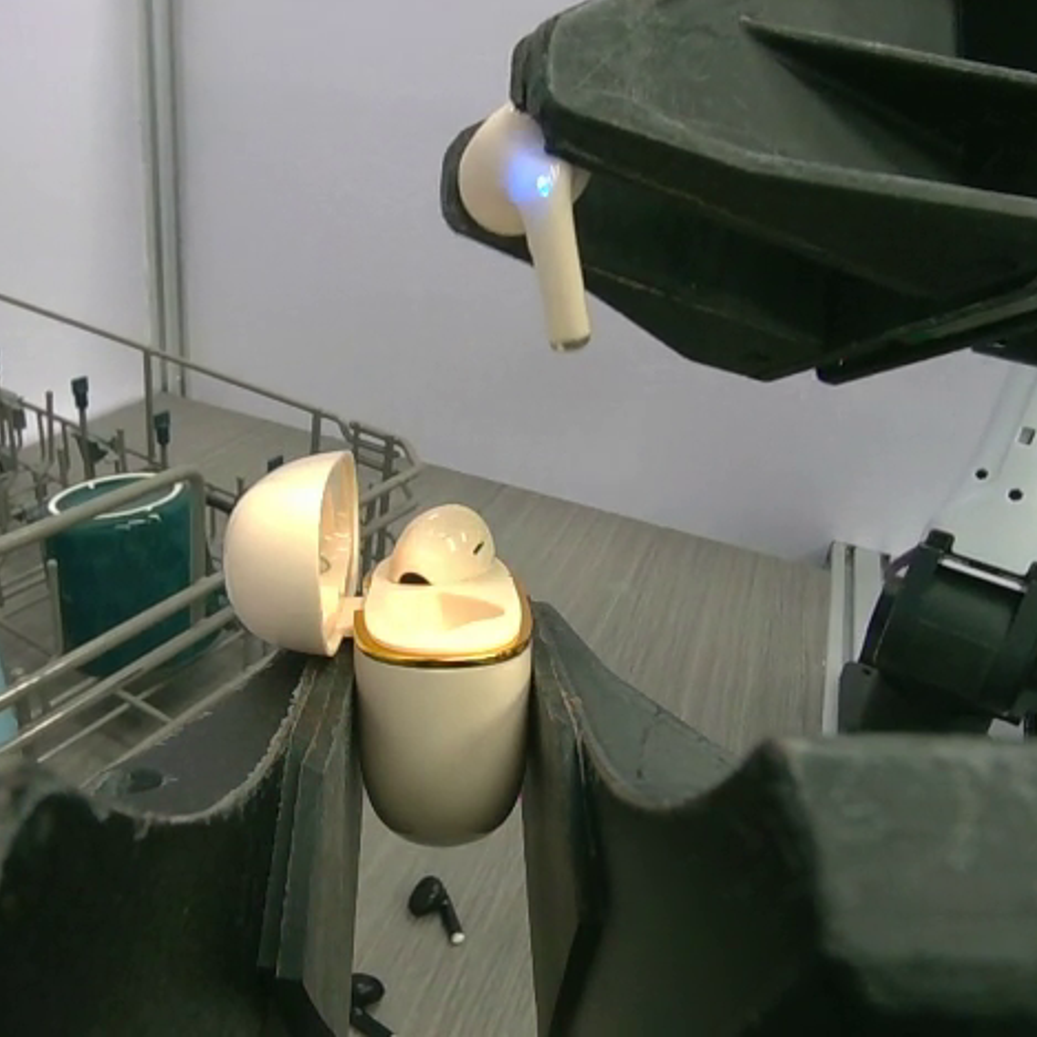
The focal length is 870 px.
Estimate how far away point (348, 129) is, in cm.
80.1
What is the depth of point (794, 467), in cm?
75.1
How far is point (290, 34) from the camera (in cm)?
79.1
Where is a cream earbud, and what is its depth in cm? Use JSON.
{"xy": [516, 186], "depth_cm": 10.6}
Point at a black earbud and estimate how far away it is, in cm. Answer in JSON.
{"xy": [427, 898], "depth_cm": 38.9}
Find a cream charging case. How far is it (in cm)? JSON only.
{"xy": [438, 626], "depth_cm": 10.8}
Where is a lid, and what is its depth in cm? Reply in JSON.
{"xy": [290, 538], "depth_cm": 9.9}
